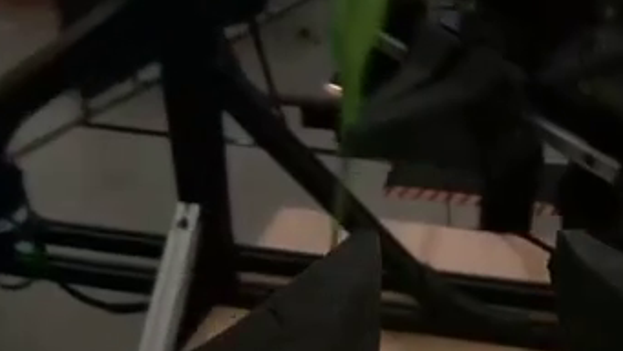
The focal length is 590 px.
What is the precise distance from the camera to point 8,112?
23.26 inches

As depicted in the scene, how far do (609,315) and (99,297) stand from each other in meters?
0.592

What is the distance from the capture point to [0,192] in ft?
2.037

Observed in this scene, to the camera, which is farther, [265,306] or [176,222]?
[176,222]

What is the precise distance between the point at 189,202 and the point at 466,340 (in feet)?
0.880

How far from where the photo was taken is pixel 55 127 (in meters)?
3.183

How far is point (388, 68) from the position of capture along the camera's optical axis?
0.271 metres

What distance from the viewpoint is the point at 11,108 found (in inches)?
23.24

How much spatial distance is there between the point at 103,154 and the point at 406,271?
101.58 inches

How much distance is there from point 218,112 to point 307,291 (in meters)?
0.418

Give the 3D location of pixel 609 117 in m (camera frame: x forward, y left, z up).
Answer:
(0.239, -0.129, 0.025)

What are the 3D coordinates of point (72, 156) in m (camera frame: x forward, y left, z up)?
(2.867, 1.045, 0.089)

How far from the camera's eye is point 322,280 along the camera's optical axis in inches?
3.27

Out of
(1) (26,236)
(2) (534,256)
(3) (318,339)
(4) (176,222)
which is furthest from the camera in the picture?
(1) (26,236)

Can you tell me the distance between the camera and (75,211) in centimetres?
242.6

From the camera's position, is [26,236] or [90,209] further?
[90,209]

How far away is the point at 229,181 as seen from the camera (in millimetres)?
538

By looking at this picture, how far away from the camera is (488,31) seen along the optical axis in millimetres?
260

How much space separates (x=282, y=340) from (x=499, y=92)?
0.693 feet

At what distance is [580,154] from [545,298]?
327mm

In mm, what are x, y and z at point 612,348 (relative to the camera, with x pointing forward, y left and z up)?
(79, -43, -25)

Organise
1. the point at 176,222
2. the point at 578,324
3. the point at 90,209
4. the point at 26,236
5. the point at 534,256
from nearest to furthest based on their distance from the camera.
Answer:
the point at 578,324 → the point at 176,222 → the point at 534,256 → the point at 26,236 → the point at 90,209

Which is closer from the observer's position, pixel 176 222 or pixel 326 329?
pixel 326 329
